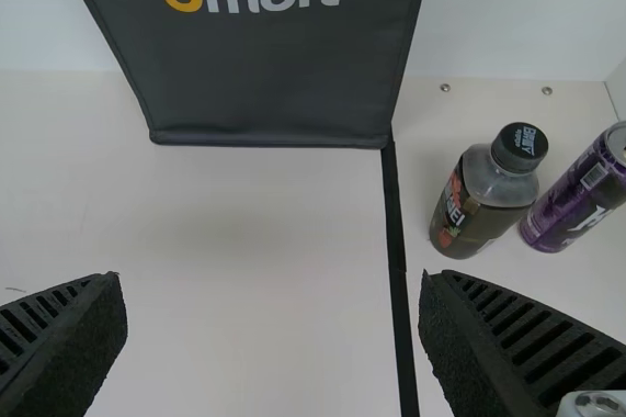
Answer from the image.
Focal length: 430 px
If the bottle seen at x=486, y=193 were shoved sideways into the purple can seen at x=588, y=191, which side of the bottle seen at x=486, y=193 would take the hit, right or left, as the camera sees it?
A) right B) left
A) right

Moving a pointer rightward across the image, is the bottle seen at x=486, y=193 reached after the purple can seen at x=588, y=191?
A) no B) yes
A) no

